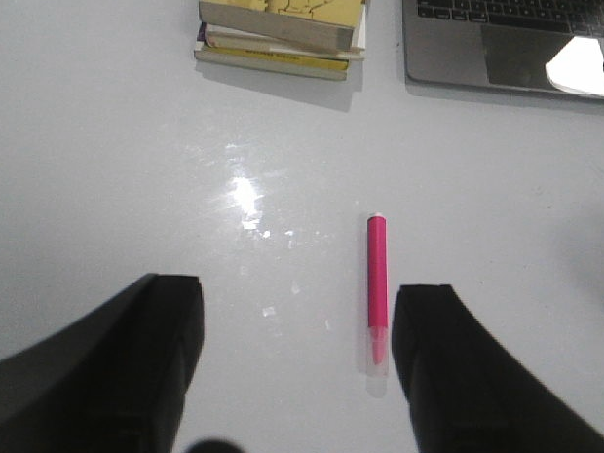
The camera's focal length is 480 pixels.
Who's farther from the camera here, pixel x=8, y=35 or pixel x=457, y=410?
pixel x=8, y=35
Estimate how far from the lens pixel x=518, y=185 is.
about 17.5 inches
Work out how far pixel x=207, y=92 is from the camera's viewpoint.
about 18.1 inches
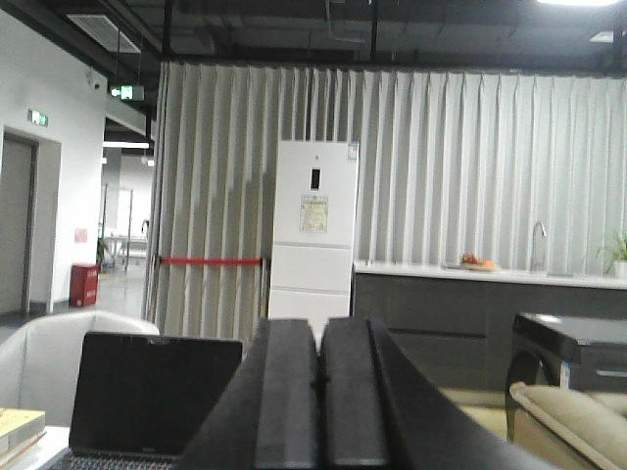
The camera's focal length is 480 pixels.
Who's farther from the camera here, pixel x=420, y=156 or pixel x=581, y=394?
pixel x=420, y=156
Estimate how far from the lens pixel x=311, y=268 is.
about 135.3 inches
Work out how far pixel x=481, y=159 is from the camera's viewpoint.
about 159.3 inches
